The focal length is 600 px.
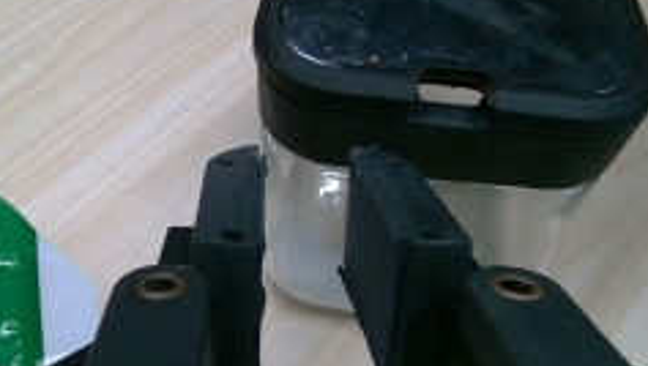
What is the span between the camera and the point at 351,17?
0.11 m

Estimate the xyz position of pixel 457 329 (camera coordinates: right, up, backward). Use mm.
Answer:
(18, -19, -80)

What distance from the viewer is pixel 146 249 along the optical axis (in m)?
0.18

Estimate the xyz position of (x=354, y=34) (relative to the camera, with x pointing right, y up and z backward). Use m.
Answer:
(0.005, 0.027, -0.110)

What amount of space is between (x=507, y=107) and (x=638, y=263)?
0.360ft

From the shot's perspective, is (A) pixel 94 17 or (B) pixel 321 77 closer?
(B) pixel 321 77

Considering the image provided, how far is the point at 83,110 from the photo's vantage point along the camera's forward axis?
217mm

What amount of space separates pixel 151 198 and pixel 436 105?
0.12 metres

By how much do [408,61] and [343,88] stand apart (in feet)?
0.05

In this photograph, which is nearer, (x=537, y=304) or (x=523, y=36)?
(x=537, y=304)

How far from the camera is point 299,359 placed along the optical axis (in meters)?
0.16

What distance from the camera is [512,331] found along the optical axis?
68 millimetres

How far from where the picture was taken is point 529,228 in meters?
0.13

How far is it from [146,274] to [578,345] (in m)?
0.05

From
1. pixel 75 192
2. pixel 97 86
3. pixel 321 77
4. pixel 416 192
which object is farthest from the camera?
pixel 97 86

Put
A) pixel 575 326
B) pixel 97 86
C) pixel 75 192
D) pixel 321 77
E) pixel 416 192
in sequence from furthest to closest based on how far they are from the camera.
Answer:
1. pixel 97 86
2. pixel 75 192
3. pixel 321 77
4. pixel 416 192
5. pixel 575 326

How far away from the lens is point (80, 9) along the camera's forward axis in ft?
0.83

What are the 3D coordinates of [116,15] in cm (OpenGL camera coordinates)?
(-9.1, 7.4, -25.3)

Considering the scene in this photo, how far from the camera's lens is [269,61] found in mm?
113

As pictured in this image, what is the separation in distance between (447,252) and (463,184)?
0.134 ft

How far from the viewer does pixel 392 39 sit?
0.354ft

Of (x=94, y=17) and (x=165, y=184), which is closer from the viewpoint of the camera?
(x=165, y=184)

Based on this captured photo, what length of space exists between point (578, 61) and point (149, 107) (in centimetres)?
15.3
